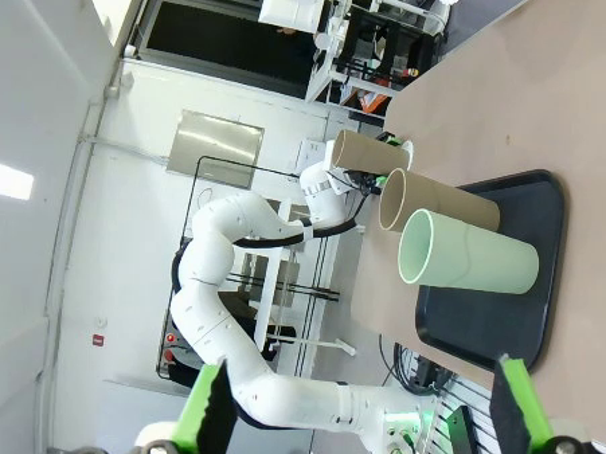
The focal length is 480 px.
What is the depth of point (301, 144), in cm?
455.9
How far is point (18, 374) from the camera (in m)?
3.009
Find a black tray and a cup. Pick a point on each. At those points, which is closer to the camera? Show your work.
Black tray: pixel (477, 327), depth ≈ 66.6 cm
Cup: pixel (445, 253), depth ≈ 51.1 cm
Depths: 51.1 < 66.6
Closer: cup
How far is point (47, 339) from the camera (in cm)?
366.3
